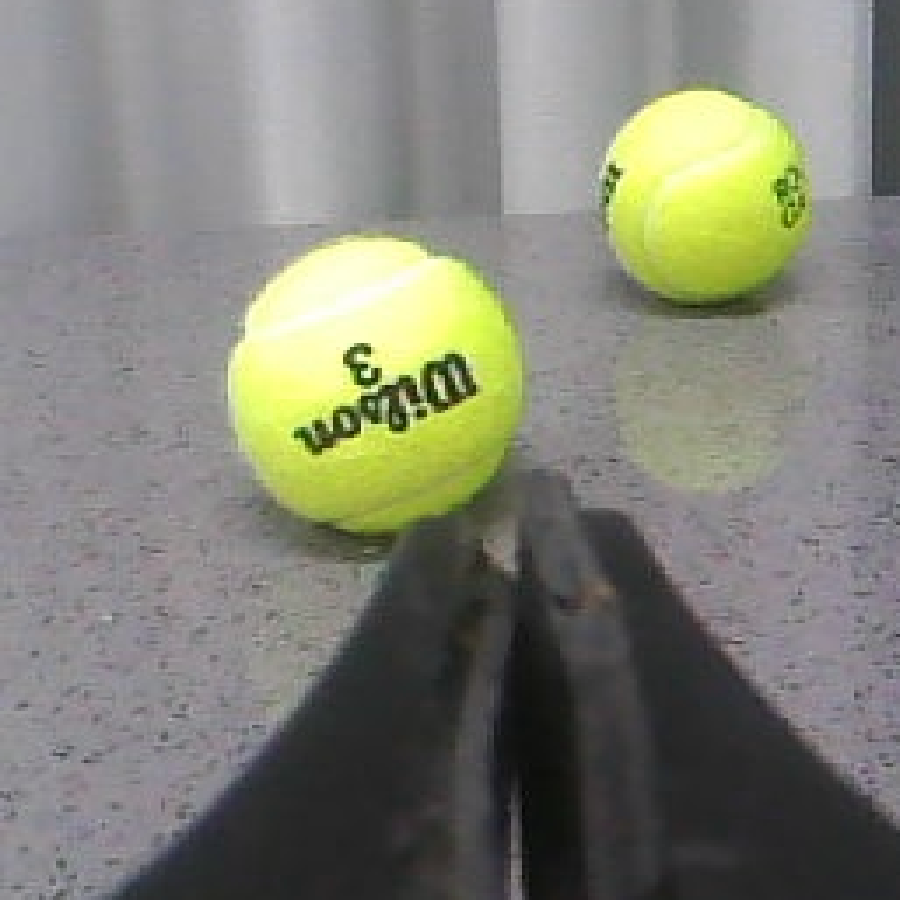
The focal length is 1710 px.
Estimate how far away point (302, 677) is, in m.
0.340
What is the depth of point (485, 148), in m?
0.695
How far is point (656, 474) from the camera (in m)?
0.430
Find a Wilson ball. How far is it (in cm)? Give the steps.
Pixel: (376, 383)
Endpoints: (240, 337), (514, 435)
Apparent span = sqrt((514 - 240)**2 + (435 - 337)**2) = 291 px
Real span ~ 6.6 cm
Distance from the camera = focal length * real span / apparent span = 1710 * 6.6 / 291 = 38.8 cm
